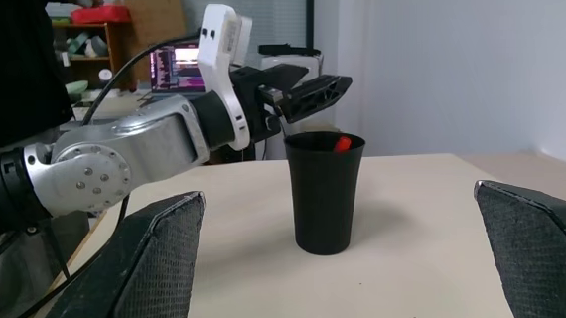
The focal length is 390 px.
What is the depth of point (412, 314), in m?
0.316
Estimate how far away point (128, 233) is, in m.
0.070
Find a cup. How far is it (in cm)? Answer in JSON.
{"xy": [316, 232], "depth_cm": 39.1}
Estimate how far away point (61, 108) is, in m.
0.943
